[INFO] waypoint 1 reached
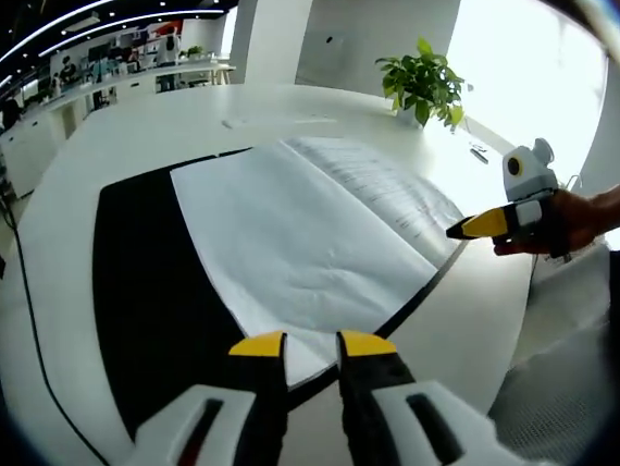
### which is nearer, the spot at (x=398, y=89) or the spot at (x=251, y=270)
Closer: the spot at (x=251, y=270)

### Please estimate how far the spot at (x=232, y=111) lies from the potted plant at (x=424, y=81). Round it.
~67cm

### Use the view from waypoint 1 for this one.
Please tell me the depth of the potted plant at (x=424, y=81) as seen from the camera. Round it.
That's 62cm.

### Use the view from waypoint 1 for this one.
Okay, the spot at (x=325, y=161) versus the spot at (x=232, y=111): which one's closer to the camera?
That would be the spot at (x=325, y=161).

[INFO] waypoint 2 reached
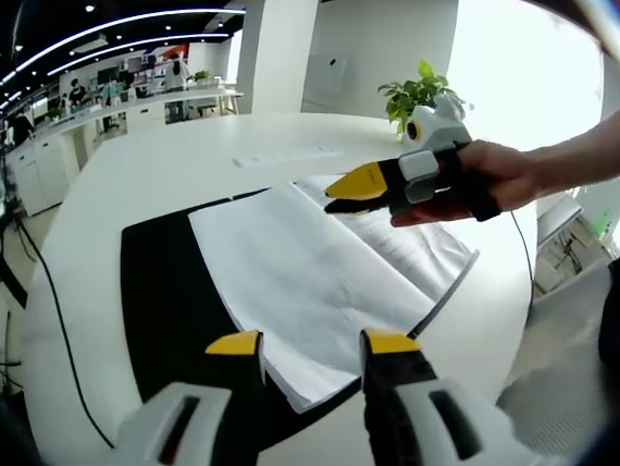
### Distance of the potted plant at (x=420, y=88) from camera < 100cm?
yes

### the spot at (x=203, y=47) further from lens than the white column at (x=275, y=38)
yes

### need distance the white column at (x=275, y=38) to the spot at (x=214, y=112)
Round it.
My estimate is 201cm.

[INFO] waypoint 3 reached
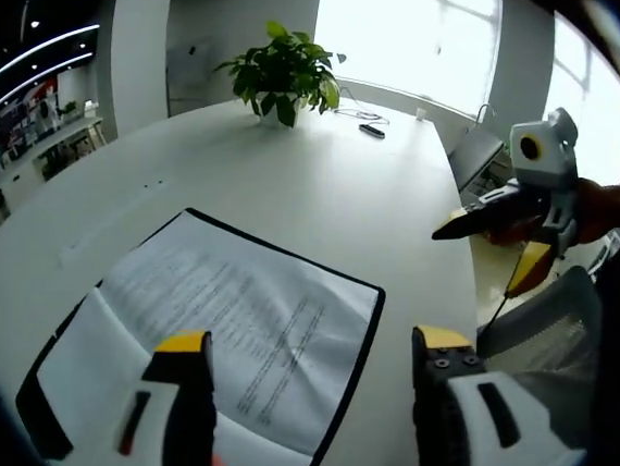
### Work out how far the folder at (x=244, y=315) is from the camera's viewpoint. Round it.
21cm from the camera.

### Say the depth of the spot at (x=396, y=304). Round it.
About 24cm.

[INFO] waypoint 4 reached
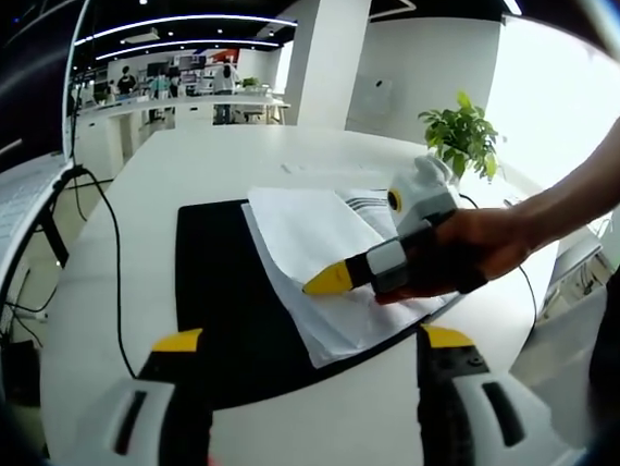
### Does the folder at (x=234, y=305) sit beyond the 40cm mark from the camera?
no

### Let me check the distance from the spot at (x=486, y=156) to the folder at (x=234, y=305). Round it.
It's about 104cm.

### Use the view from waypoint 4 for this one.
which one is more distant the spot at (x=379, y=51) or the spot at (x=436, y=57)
The spot at (x=379, y=51) is farther.

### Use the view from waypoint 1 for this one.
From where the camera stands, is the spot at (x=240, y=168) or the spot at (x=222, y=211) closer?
The spot at (x=222, y=211) is in front.

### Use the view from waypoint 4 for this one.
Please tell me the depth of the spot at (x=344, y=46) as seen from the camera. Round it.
217cm.

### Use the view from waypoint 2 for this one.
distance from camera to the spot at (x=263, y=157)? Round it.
The spot at (x=263, y=157) sits about 51cm away.

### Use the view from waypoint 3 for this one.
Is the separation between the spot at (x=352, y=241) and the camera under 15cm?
no

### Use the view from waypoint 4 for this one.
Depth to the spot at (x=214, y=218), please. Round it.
It's roughly 34cm from the lens.

